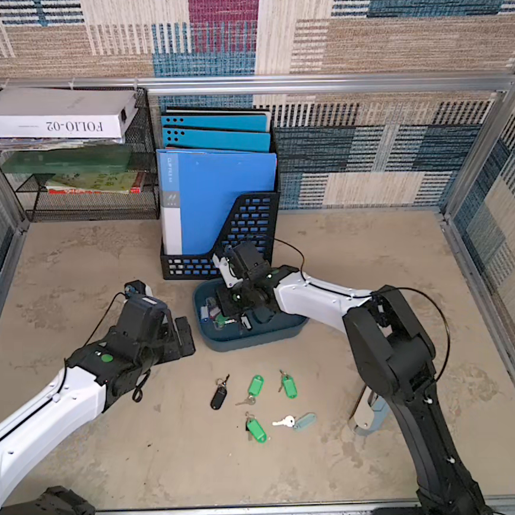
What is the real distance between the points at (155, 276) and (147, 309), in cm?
45.8
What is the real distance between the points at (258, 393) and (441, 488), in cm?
36.6
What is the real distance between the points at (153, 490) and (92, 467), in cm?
12.3
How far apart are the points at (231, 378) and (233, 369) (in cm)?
2.0
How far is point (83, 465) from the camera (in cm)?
83.0
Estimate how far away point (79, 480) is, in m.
0.820
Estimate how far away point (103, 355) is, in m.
0.610
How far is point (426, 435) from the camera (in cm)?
62.7
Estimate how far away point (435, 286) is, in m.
1.085
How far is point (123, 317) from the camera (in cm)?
64.5
